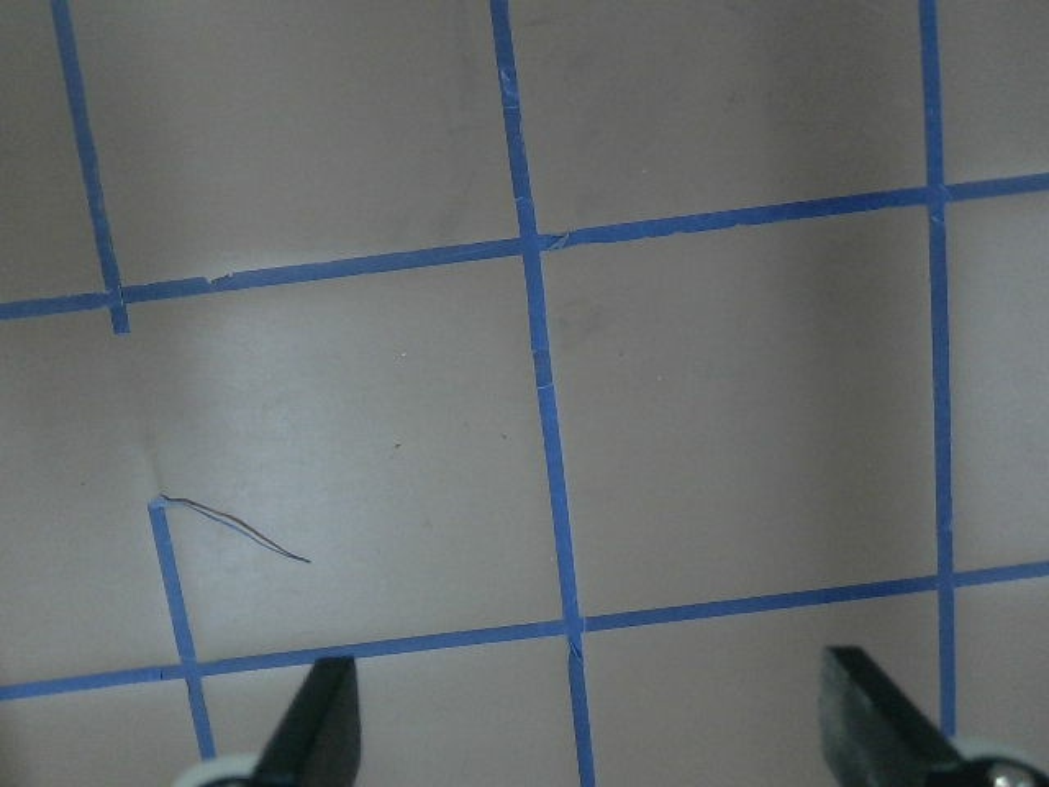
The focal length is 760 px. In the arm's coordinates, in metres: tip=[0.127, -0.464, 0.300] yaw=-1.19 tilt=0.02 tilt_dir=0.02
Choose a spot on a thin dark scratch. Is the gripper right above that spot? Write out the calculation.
Thin dark scratch: pixel (233, 518)
Spot straight below the gripper: (546, 440)
Gap right in the image ≈ -0.193 m
Gap up in the image ≈ -0.044 m
Image right, in the arm's axes = (cos(yaw), sin(yaw)) = (cos(-1.19), sin(-1.19)) = (0.372, -0.928)
Image up, in the arm's axes = (-sin(yaw), cos(yaw)) = (0.928, 0.372)
Move = gap right × image right + gap up × image up = -0.193 × (0.372, -0.928) + (-0.044) × (0.928, 0.372) = (-0.113, 0.163) m
Goal = tip + move = (0.127, -0.464) + (-0.113, 0.163) = (0.014, -0.301) m
Distance to move = √((-0.113)² + 0.163²) = 0.198 m
Lined up (within 0.02 m)? 0.198 ≥ 0.02, so no
